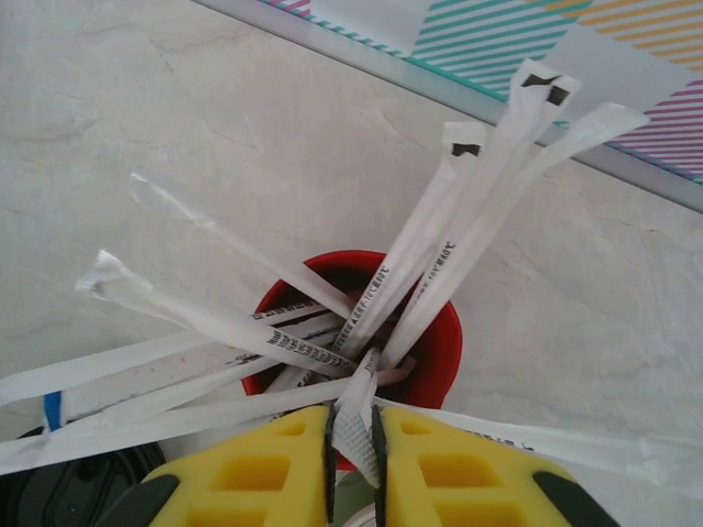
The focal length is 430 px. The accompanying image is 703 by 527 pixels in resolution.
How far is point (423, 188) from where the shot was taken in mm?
325

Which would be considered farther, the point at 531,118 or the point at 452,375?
the point at 452,375

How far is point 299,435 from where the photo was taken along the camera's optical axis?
7.5 cm

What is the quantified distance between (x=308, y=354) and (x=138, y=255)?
0.173m

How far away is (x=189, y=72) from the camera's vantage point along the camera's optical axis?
1.047 feet

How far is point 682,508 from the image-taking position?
1.031 feet

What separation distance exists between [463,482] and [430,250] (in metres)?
0.114

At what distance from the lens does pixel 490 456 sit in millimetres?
68

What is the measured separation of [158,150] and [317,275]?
18.7 cm

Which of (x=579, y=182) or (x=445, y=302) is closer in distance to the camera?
(x=445, y=302)

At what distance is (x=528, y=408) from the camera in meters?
0.311

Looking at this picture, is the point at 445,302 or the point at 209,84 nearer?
the point at 445,302

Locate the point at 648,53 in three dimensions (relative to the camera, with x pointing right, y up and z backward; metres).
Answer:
(0.187, 0.132, -0.271)

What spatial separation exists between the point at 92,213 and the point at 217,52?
5.90 inches

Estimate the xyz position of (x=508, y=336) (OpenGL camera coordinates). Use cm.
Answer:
(11.5, -5.3, -31.7)

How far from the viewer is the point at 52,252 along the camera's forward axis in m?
0.291

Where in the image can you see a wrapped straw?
(360,396)

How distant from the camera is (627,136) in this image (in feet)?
1.143
